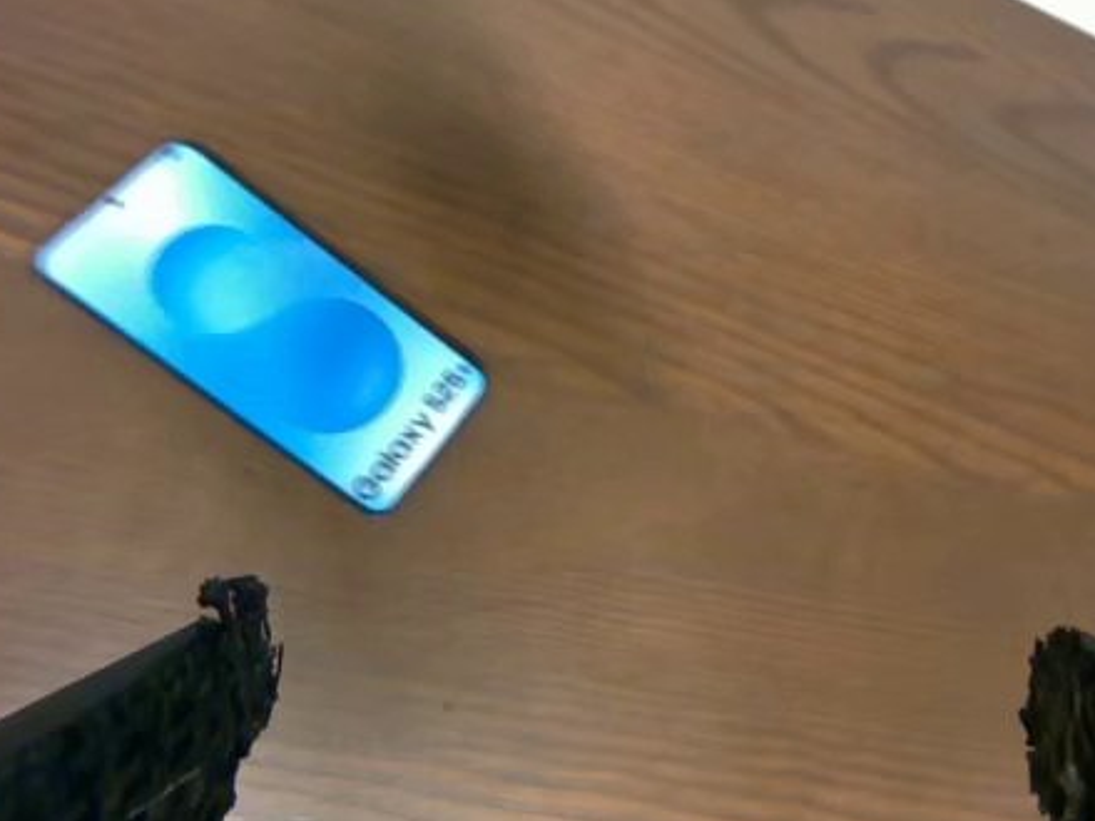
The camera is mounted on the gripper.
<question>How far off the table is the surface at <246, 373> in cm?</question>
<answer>0.0 cm.</answer>
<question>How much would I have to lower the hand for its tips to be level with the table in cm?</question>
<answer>24.4 cm.</answer>
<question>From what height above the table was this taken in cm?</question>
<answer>33.7 cm.</answer>
